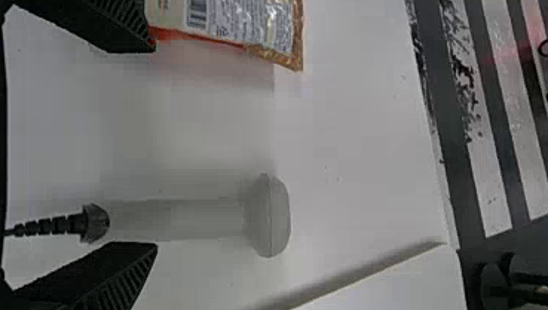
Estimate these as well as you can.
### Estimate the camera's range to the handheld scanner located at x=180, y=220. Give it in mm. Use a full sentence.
Seen from the camera, the handheld scanner located at x=180, y=220 lies at a depth of 275 millimetres.

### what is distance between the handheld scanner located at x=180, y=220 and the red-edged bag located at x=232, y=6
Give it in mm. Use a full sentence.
As the crow flies, the handheld scanner located at x=180, y=220 to the red-edged bag located at x=232, y=6 is 191 millimetres.

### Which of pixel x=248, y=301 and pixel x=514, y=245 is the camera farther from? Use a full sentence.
Between pixel x=514, y=245 and pixel x=248, y=301, the one that lies farther from the camera is pixel x=514, y=245.

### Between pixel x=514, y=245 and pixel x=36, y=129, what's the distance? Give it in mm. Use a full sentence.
The straight-line distance between pixel x=514, y=245 and pixel x=36, y=129 is 2807 millimetres.

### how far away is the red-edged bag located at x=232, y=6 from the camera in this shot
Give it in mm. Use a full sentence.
The red-edged bag located at x=232, y=6 appears at a camera distance of 280 millimetres.

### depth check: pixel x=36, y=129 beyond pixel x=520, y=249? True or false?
false

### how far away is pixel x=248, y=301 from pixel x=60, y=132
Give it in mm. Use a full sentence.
Pixel x=248, y=301 lies at a distance from pixel x=60, y=132 of about 211 millimetres.

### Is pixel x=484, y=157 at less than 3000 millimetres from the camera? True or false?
true

